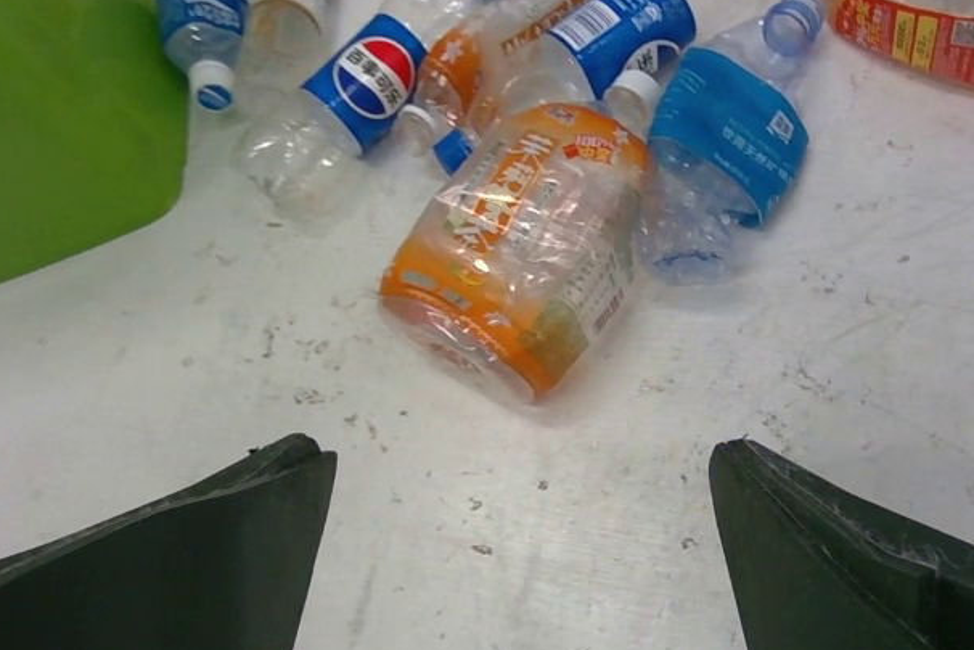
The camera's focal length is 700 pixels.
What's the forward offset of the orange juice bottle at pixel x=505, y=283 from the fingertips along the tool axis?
~16.1 centimeters
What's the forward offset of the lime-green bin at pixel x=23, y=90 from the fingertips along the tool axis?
~30.2 centimeters
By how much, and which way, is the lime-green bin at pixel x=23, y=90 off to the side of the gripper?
left by 29.6 centimeters
